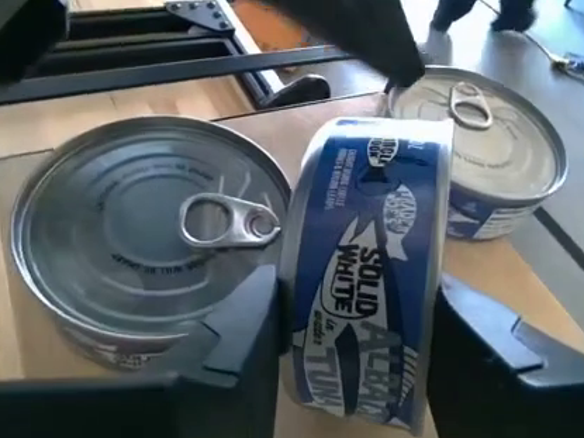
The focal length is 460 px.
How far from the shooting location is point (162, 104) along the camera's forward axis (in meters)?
0.429

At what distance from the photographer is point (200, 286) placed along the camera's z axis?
131mm

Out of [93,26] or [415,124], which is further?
[93,26]

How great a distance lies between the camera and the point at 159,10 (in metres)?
0.485

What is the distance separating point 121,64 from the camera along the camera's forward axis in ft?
1.478

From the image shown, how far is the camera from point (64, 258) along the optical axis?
0.128 metres

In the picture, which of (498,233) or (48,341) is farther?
(498,233)

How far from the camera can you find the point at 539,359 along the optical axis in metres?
0.062

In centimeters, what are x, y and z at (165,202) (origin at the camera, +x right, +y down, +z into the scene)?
(-4.0, -0.5, 14.6)

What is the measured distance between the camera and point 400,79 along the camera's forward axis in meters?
0.105

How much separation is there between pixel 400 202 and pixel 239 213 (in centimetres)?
6.9

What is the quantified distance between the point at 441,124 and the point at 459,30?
8.914 ft

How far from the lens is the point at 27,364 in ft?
0.467

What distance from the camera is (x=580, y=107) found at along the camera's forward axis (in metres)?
2.221

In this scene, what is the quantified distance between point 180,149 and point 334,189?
0.081m

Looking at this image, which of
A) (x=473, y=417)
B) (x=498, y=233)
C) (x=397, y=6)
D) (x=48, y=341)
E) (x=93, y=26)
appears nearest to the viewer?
(x=473, y=417)

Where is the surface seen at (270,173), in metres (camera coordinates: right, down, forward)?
(-0.007, -0.016, 0.158)

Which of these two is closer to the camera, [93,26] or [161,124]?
[161,124]

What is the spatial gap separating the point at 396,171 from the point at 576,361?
0.155ft

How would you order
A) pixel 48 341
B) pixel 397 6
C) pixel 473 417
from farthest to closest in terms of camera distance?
pixel 48 341 > pixel 397 6 > pixel 473 417

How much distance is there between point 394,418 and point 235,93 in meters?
0.408

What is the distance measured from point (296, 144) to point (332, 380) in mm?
137

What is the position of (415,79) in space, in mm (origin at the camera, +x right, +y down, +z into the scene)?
(29, -32, 105)
